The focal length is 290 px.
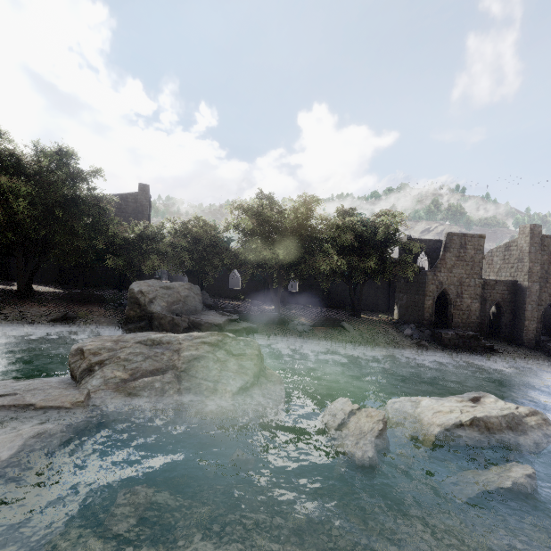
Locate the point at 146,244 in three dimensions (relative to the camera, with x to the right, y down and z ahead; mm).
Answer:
(-10684, -2536, 23672)

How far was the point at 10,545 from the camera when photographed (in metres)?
6.03

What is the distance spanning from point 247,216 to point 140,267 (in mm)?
10043

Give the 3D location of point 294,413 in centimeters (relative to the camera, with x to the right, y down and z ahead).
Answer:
(90, 650, 1344)

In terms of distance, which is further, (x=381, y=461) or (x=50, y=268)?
(x=50, y=268)

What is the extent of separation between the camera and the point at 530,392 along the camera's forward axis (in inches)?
752

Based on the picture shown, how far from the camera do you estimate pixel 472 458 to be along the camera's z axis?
411 inches

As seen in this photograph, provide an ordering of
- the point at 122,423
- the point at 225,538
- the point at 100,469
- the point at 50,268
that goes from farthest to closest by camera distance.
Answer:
the point at 50,268 → the point at 122,423 → the point at 100,469 → the point at 225,538

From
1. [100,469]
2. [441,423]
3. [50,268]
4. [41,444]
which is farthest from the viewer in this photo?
[50,268]

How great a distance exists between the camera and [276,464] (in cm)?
964

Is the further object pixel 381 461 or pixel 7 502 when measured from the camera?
pixel 381 461

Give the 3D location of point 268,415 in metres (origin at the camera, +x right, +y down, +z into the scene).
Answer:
(-0.26, 5.40, 10.96)

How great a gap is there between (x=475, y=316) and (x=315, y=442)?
86.0 ft

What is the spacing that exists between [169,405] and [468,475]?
34.5ft

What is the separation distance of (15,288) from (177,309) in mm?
16680

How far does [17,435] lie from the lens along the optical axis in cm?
757

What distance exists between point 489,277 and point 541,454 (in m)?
28.2

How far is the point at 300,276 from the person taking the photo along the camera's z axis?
3352 centimetres

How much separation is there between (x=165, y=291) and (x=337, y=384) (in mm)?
13462

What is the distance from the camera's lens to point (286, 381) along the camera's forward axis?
17182mm

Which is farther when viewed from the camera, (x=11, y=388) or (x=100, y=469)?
(x=11, y=388)

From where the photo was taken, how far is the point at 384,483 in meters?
9.09

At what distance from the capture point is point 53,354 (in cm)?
1529
